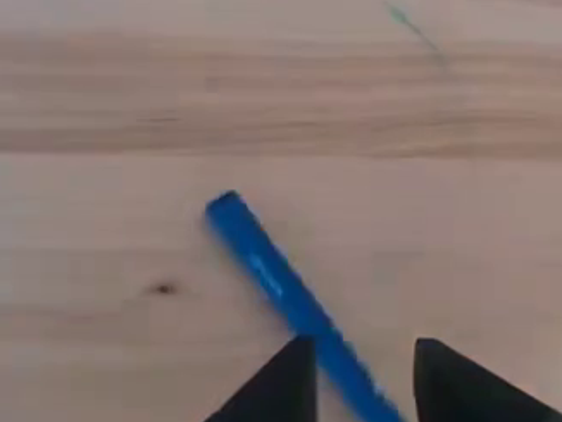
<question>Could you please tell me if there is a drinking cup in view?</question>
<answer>No, there isn't.</answer>
<question>L/R offset to the blue crayon at pixel (312, 321) from the tips?</question>
<answer>1.1 cm to the left</answer>
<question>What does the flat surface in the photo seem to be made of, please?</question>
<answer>It seems to be made of light-coloured wood.</answer>
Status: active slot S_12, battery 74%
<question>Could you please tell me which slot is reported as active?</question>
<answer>The active slot is S_12.</answer>
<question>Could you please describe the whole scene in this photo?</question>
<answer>A slim blue stick-like object, perhaps a crayon or marker, lies diagonally on a pale wooden surface. Two dark gripper fingers reach in from the bottom edge, on either side of its lower end. There is a small dark knot in the wood and a thin green mark near the top.</answer>
<question>Tell me how much farther the gripper must advance to line up with the blue crayon at pixel (312, 321).</question>
<answer>1.7 cm</answer>
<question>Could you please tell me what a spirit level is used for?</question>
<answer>A spirit level is used to check whether a surface is perfectly horizontal or vertical.</answer>
